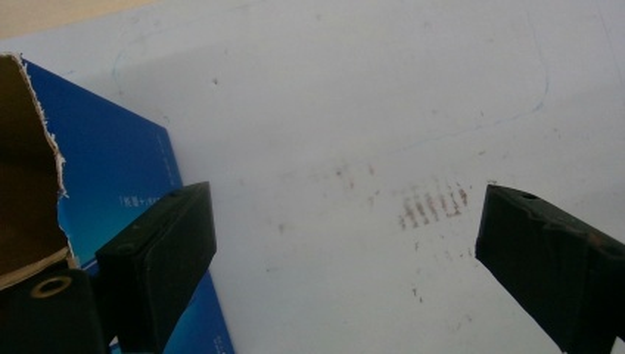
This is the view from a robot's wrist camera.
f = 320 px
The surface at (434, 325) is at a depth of 31.0 cm.
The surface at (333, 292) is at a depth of 30.9 cm.
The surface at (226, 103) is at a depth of 31.0 cm.
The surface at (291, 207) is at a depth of 30.9 cm.
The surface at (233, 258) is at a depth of 30.7 cm.
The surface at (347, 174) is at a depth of 31.1 cm.
